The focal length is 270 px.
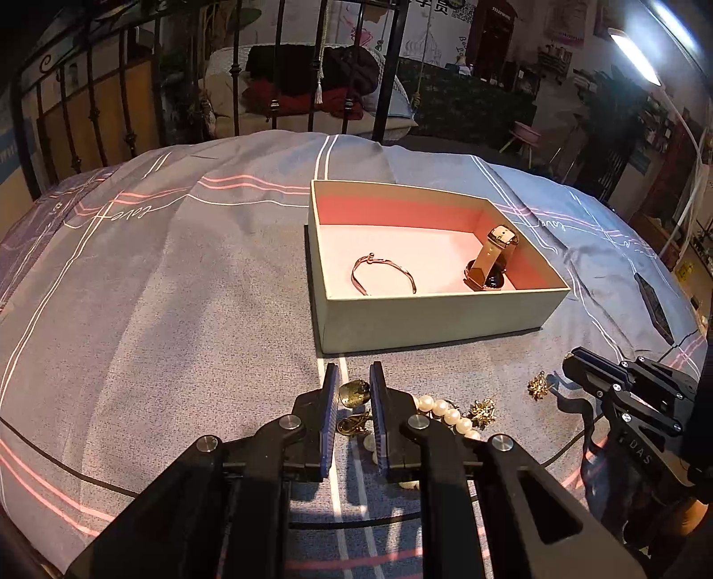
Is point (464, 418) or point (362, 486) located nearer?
point (362, 486)

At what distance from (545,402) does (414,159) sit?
0.419m

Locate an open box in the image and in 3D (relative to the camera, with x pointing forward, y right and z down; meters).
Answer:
(428,320), at (0.160, 0.043, 0.012)

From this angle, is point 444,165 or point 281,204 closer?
point 281,204

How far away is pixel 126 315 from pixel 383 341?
0.641 feet

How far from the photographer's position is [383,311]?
0.478ft

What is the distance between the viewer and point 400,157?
1.345 ft

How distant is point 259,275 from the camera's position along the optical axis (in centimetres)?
20.2

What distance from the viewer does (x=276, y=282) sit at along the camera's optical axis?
20.1cm

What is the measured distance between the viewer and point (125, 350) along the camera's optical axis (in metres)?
0.138

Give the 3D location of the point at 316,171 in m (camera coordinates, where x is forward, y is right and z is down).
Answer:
(0.339, -0.054, -0.174)

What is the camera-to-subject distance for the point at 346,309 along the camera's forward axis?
0.139 m

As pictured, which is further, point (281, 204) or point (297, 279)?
point (281, 204)

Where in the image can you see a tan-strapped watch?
[488,262]

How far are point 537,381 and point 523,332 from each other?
4.9cm

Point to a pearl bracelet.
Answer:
[445,409]

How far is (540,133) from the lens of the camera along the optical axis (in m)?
2.187

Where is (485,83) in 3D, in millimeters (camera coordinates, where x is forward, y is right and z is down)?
(1828, 1280, -2138)

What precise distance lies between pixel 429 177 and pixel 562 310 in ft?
0.894

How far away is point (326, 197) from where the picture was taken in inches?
9.60

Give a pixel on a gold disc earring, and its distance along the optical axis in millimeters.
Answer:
[354, 394], 127 millimeters

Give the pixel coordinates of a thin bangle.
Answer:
[383, 276]
